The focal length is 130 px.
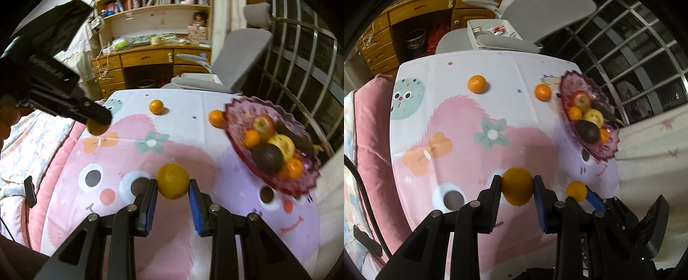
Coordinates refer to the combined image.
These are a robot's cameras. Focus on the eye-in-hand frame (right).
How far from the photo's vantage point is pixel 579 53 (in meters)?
0.525

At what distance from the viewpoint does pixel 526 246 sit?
0.239 meters

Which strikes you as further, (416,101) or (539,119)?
(539,119)

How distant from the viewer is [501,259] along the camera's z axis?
21.3cm

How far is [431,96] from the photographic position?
23.5 cm

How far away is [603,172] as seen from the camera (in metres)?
0.374

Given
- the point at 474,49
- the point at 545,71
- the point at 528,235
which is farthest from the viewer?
the point at 474,49

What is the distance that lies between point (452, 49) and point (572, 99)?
624mm

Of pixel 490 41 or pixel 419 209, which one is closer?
pixel 419 209

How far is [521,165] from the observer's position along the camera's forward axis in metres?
0.276

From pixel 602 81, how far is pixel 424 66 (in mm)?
710

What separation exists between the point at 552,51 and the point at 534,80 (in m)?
0.589

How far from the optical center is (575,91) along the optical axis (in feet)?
1.174

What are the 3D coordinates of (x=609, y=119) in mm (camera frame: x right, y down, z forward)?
(317, -90, 354)

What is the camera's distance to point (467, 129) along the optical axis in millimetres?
251

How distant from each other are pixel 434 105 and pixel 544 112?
0.862 ft

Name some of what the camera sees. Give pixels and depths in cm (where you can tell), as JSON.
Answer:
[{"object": "cartoon tablecloth", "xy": [473, 120], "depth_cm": 25.9}, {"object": "pink cushion", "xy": [372, 129]}, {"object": "white tray", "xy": [490, 28]}]

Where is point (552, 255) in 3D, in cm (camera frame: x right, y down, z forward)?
(10.2, 29.4, 25.4)
